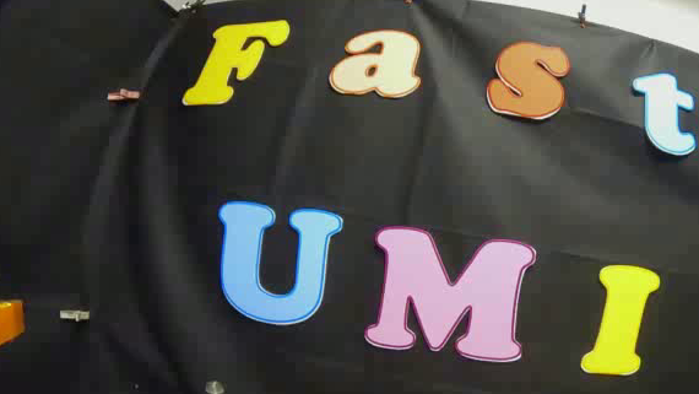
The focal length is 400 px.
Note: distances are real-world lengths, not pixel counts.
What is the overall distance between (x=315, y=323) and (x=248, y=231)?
294mm

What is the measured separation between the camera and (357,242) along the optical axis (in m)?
0.900

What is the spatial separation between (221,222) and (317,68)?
0.503 metres

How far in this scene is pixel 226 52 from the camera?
1.014m

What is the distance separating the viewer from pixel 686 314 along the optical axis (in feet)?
2.152

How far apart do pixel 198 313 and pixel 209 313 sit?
0.102 ft

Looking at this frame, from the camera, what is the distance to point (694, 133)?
763 mm

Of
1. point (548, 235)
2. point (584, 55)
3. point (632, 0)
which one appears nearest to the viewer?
point (548, 235)

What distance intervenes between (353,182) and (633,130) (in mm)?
733

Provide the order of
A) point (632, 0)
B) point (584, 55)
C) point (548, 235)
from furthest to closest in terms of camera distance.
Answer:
point (632, 0), point (584, 55), point (548, 235)

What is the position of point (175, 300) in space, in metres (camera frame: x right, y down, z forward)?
(-0.465, 0.260, 0.898)

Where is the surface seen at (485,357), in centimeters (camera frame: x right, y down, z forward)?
(28.3, 40.8, 77.0)

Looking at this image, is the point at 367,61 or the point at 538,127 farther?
the point at 367,61

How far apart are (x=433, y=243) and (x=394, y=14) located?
29.48 inches

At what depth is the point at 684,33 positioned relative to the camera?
0.907 m

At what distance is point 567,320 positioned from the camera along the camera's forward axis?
738 mm

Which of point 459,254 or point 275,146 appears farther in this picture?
point 275,146

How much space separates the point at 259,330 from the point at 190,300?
0.653 ft

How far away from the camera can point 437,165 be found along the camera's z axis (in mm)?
897

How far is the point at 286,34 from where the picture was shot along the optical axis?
1.038 meters

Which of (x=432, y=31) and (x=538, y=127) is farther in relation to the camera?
(x=432, y=31)

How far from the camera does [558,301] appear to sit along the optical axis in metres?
0.755

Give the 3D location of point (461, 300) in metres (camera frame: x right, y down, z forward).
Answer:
(0.241, 0.258, 0.813)
